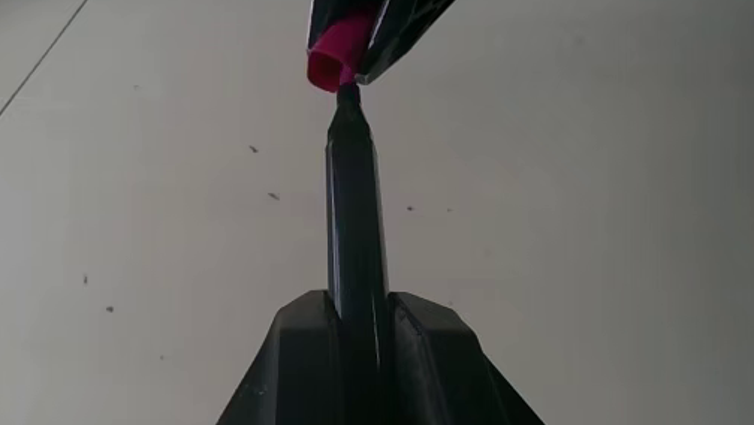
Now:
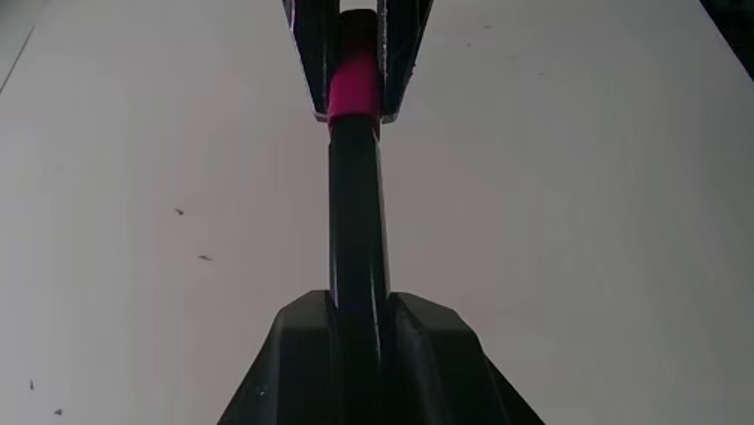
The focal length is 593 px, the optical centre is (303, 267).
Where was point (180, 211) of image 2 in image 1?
[250, 149]
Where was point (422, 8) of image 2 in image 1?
moved
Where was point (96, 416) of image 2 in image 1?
[142, 320]
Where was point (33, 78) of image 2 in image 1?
out of view
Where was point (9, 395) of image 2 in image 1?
[57, 285]
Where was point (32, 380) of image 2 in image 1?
[81, 276]
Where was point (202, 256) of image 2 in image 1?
[267, 195]
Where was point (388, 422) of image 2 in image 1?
on the gripper
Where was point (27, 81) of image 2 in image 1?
out of view
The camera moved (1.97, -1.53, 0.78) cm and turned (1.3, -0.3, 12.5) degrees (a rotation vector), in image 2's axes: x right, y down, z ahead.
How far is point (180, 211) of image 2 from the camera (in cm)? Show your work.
In image 1: (250, 149)
Lens distortion: small
Corrected for the turn = (250, 149) rotated by (-1.3, 0.3, -12.5) degrees = (231, 177)
Shift in x = 231 − 180 = 51 px
Pixels from centre = 231 − 303 = -72 px
Depth = (focal length × move right − pixels from centre × move ahead) / shift = (593 × 1.97 − (-72) × 0.78) / 51 = (1168.21 − (-56.16)) / 51 = 1224.37 / 51 = 24.0 cm
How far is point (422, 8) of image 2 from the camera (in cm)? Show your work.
In image 1: it moved, so can't triangulate
Estimated depth ≈ 11.1 cm
